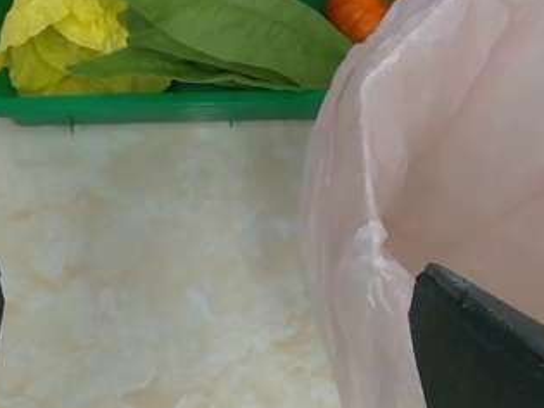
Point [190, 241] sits 22.1 inches from the camera.
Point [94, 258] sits 21.6 inches from the camera.
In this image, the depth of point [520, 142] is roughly 15.7 inches.
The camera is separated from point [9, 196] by 21.8 inches.
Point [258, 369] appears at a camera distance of 21.2 inches.
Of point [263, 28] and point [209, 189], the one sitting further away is point [209, 189].
